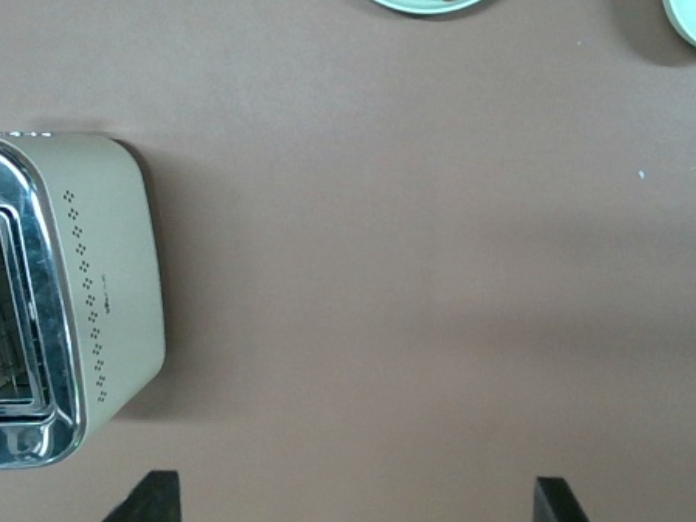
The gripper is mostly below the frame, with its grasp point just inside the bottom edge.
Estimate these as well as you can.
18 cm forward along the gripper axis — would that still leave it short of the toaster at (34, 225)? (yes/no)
yes
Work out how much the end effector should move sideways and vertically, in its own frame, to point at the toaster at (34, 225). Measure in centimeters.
Aligning the claw with the toaster at (34, 225) in the gripper frame takes 23.9 cm to the left and 8.0 cm up.
